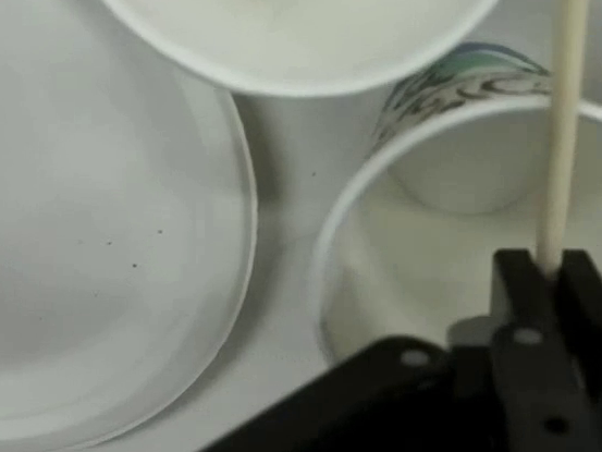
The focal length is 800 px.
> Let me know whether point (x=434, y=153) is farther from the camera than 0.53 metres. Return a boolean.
False
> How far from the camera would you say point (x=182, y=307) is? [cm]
Approximately 29.6 centimetres.
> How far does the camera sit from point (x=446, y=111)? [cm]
Approximately 14.8 centimetres.
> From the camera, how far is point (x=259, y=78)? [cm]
Approximately 15.0 centimetres.
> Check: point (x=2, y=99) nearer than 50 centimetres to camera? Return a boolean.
True
